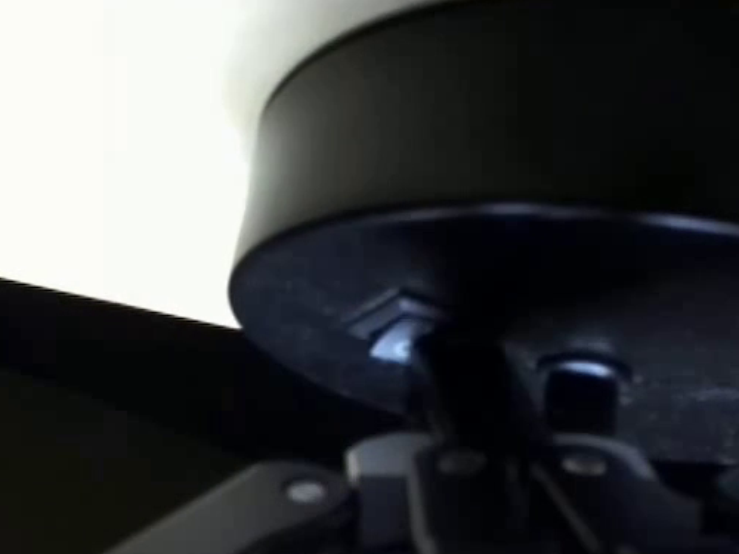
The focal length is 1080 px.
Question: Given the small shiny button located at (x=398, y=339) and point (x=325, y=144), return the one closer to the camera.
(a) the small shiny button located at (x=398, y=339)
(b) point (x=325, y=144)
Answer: (b) point (x=325, y=144)

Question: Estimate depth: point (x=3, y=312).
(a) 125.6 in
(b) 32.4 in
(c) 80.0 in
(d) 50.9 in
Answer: (c) 80.0 in

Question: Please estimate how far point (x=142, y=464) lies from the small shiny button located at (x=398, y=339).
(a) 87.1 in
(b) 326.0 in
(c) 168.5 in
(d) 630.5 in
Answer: (a) 87.1 in

